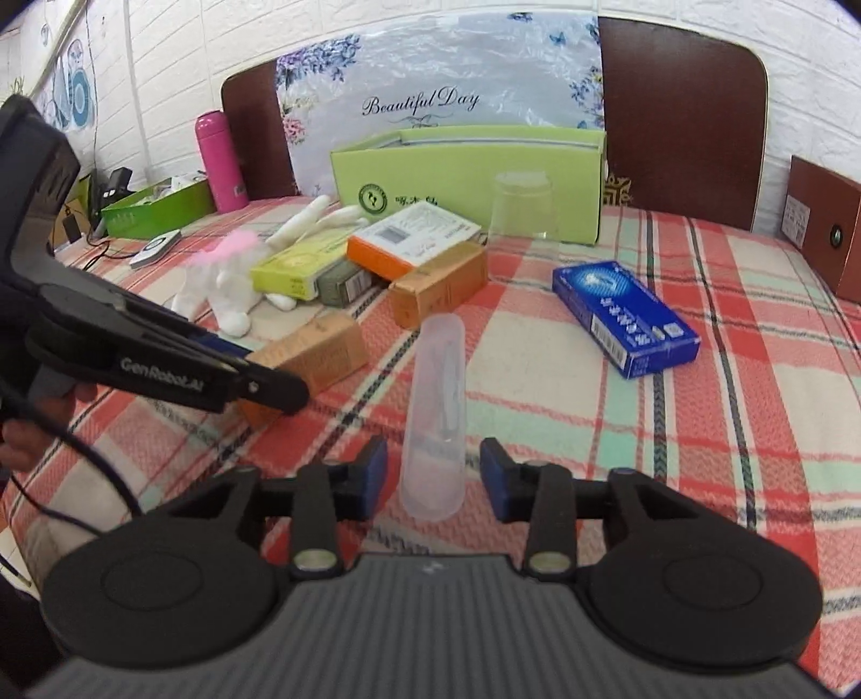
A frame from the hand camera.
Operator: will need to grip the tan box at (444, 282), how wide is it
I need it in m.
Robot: roughly 0.037 m
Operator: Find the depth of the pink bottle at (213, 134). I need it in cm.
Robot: roughly 55.5 cm
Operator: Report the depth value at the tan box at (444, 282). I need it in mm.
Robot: roughly 261 mm
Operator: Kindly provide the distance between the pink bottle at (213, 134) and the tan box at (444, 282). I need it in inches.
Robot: roughly 23.2 in
